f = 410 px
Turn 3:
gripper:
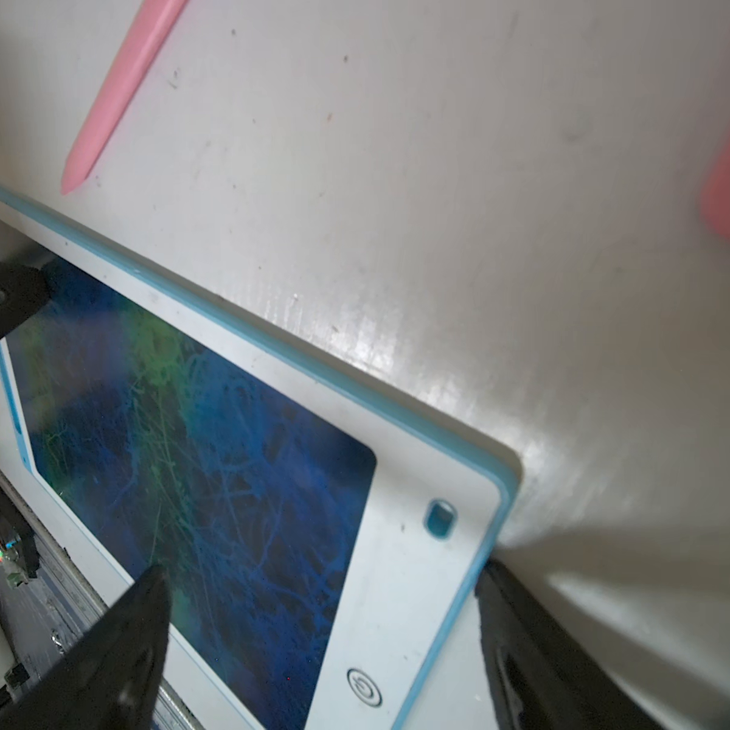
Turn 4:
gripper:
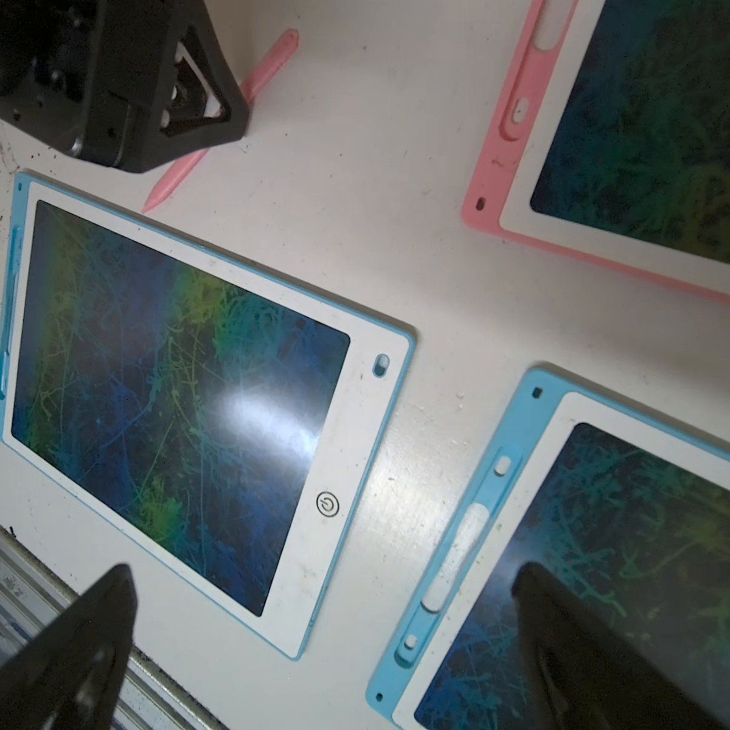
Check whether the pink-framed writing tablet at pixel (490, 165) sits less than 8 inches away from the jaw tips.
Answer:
yes
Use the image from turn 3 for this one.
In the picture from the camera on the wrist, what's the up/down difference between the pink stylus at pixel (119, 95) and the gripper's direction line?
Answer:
up 3.9 inches
